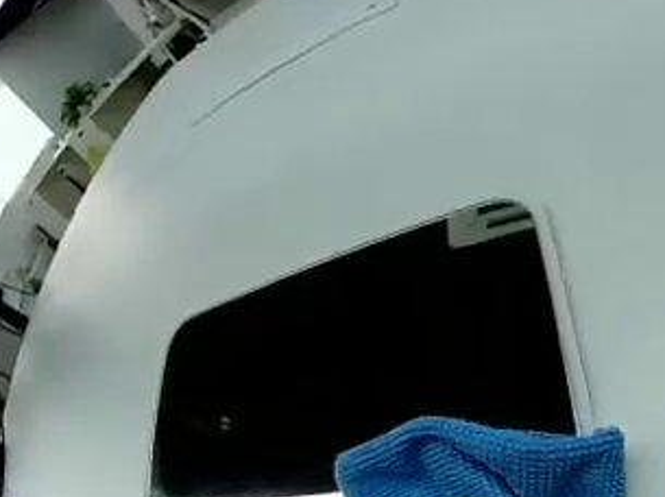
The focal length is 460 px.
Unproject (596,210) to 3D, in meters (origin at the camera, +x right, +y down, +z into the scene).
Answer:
(0.101, -0.018, 0.157)

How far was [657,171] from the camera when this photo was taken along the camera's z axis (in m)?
0.15

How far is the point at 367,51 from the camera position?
38.3cm

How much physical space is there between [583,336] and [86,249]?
646 millimetres

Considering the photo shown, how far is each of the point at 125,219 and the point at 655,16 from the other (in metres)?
0.56

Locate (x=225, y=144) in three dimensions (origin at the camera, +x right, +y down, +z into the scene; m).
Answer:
(-0.108, -0.101, 0.436)

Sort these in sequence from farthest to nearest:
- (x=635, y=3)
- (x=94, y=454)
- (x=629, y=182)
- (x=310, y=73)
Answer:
(x=310, y=73), (x=94, y=454), (x=635, y=3), (x=629, y=182)

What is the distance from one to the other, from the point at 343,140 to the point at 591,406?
22.9 cm

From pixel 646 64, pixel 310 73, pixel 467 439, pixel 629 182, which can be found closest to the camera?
pixel 467 439

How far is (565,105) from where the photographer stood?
0.20m

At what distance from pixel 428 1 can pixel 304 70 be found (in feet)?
0.45

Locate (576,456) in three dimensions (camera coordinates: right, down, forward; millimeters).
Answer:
(55, 48, 86)

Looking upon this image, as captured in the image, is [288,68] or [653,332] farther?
[288,68]

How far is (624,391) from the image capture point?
114 mm

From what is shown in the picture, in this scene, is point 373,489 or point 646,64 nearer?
point 373,489

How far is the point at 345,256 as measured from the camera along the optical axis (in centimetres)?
21.9

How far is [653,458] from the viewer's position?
0.318 feet

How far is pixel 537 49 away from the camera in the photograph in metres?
0.25

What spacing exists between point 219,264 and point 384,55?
20.8 cm

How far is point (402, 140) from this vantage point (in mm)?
260

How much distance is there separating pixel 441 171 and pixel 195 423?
7.13 inches

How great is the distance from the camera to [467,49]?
29.1cm

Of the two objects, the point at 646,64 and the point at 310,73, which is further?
the point at 310,73
